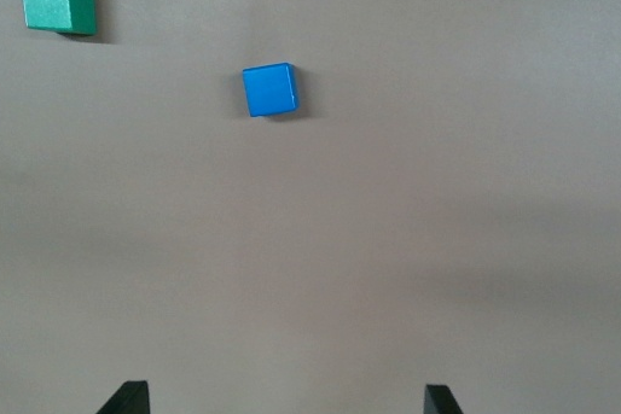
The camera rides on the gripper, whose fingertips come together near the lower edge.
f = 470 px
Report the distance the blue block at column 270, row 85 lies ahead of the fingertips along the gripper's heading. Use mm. 341mm.
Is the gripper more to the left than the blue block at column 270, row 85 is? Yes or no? No.
